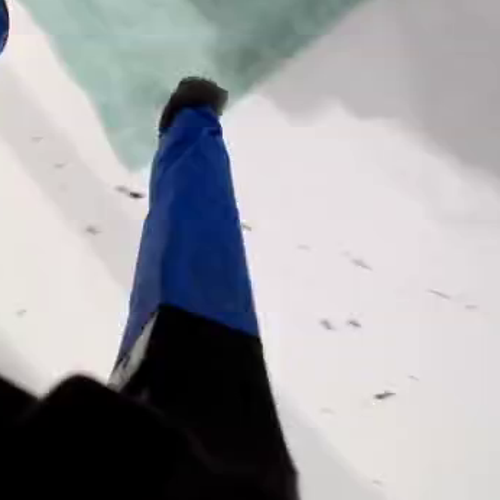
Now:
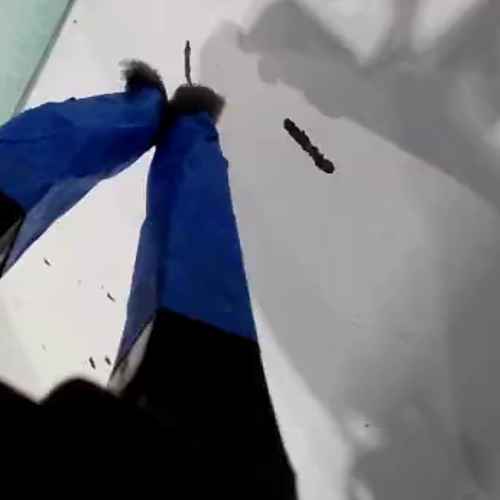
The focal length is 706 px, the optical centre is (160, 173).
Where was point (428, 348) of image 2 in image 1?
out of view
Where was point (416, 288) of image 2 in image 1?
out of view
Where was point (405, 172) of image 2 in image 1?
out of view
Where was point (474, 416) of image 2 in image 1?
out of view
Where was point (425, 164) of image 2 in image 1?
out of view
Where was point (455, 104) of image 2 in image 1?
out of view
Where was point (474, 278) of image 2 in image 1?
out of view
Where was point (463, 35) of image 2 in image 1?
out of view
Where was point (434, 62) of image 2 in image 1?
out of view
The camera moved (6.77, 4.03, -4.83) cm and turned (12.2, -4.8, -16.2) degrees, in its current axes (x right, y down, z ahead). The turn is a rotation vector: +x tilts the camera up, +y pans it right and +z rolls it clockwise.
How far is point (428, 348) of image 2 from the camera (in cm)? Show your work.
In image 1: out of view, so can't triangulate
Estimated depth ≈ 14.8 cm
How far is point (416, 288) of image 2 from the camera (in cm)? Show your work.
In image 1: out of view, so can't triangulate
Estimated depth ≈ 14.7 cm
